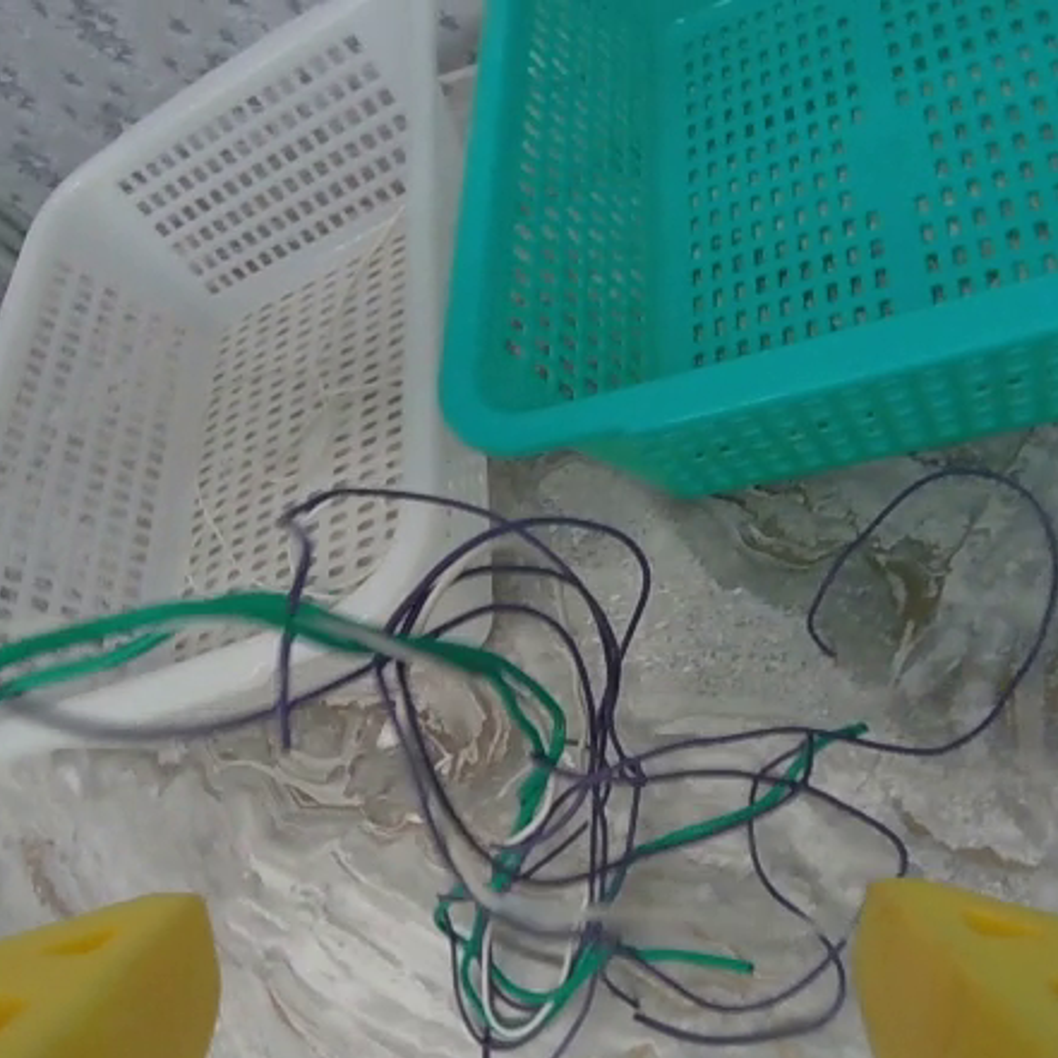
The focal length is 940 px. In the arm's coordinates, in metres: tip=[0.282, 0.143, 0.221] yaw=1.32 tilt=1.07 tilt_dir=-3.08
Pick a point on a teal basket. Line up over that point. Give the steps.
Teal basket: at (778, 238)
Spot straight below the gripper: (913, 1054)
Gap right in the image: about 0.016 m (measured parallel to the ground, though from here the point appears left of the landing spot)
Gap up in the image: about 0.296 m
Image right, in the arm's axes = (cos(yaw), sin(yaw)) = (cos(1.32), sin(1.32)) = (0.248, 0.969)
Image up, in the arm's axes = (-sin(yaw), cos(yaw)) = (-0.969, 0.248)
Move = gap right * image right + gap up * image up = 0.016 * (0.248, 0.969) + 0.296 * (-0.969, 0.248) = (-0.283, 0.089) m
New position = tip + move = (0.282, 0.143) + (-0.283, 0.089) = (-0.001, 0.232) m
Length of the move = sqrt((-0.283)^2 + 0.089^2) = 0.297 m
Already lined up (within 0.02 m)? 0.297 >= 0.02, so no
